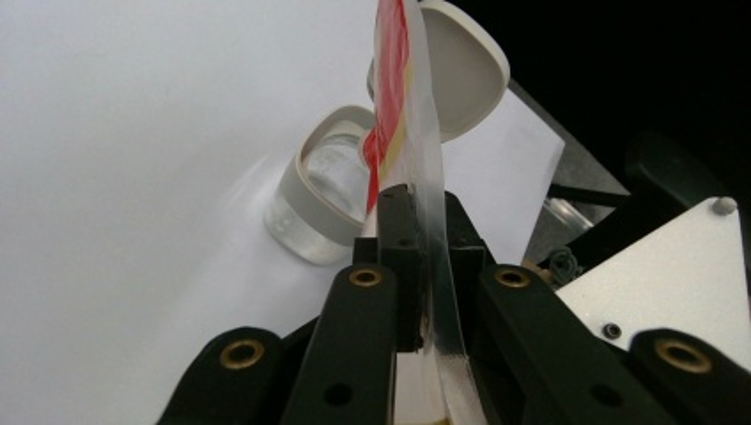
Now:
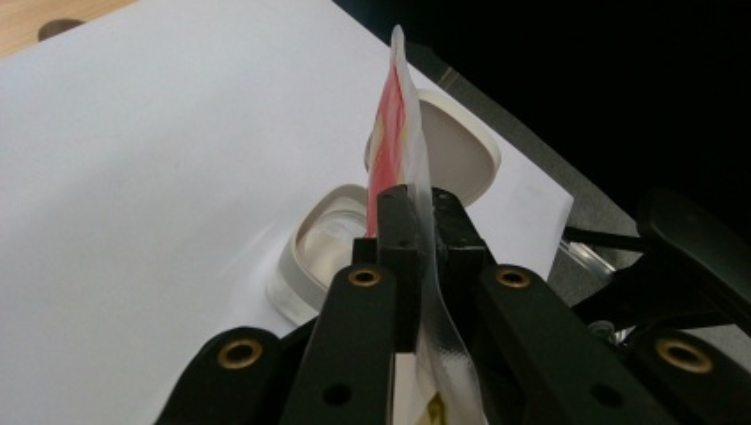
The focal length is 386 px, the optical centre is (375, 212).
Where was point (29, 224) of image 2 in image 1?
[12, 144]
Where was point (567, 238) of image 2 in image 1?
[550, 194]
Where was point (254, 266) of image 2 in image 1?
[251, 196]
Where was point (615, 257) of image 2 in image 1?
[593, 214]
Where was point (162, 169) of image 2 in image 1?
[151, 94]
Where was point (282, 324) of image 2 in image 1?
[281, 254]
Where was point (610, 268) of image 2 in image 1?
[588, 224]
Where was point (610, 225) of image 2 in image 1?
[590, 183]
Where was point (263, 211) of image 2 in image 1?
[258, 142]
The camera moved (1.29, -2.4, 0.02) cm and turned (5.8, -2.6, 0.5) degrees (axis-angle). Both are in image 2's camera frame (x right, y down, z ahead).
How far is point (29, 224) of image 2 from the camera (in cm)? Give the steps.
Same point in image 1: (12, 144)
Lens distortion: small
With the camera's turn undone = (12, 144) rotated by (-5.8, 2.6, -0.5) degrees = (47, 189)
Parallax in y = 189 - 224 = -35 px
Pixels from centre = 189 - 212 = -23 px
Depth = (focal length × move down - pixels from centre × move ahead) / parallax = (386 × (-2.4) - (-23) × 0.02) / (-35) = (-926.4 - (-0.46)) / (-35) = -925.94 / (-35) = 26.5 cm
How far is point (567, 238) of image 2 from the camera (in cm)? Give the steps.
Same point in image 1: (550, 194)
Lens distortion: small
With the camera's turn undone = (550, 194) rotated by (-5.8, 2.6, -0.5) degrees = (572, 232)
Parallax in y = 232 - 238 = -6 px, too small to triangulate
Estimated depth ≈ 140.1 cm
